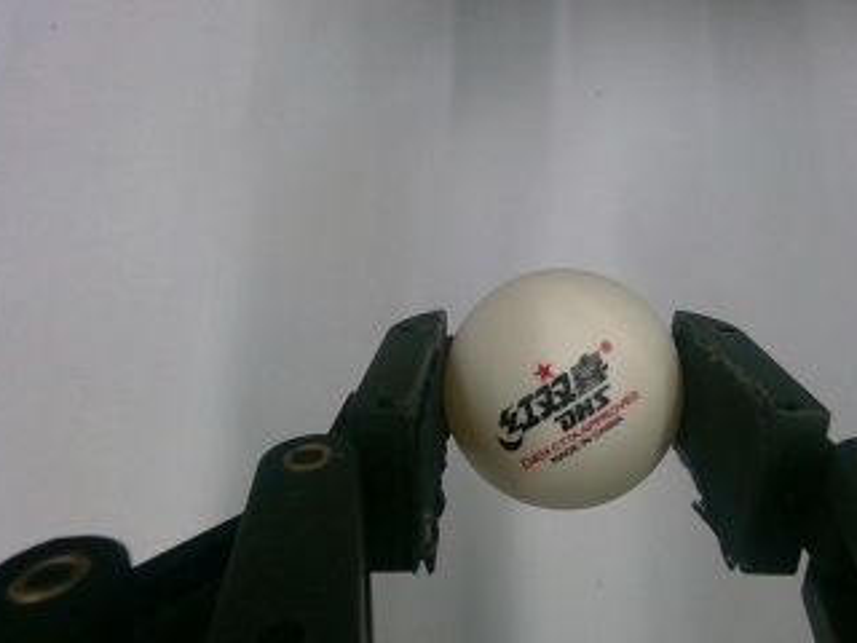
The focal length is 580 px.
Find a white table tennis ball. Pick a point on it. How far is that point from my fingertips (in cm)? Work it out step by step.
Where the fingertips would meet: pixel (561, 354), depth ≈ 11.2 cm
White table tennis ball: pixel (561, 365), depth ≈ 8.2 cm
Ahead = object depth − fingertip depth = 8.2 − 11.2 = -3.0 cm
Right of the fingertips ≈ -0.3 cm
Down from the fingertips ≈ 0.0 cm
Straight-line distance = √(ahead² + right² + down²) = √((-3.0)² + (-0.3)² + 0.0²) = 3.0 cm
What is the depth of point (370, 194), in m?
0.24
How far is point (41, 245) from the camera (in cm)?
24.7
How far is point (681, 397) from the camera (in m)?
0.09
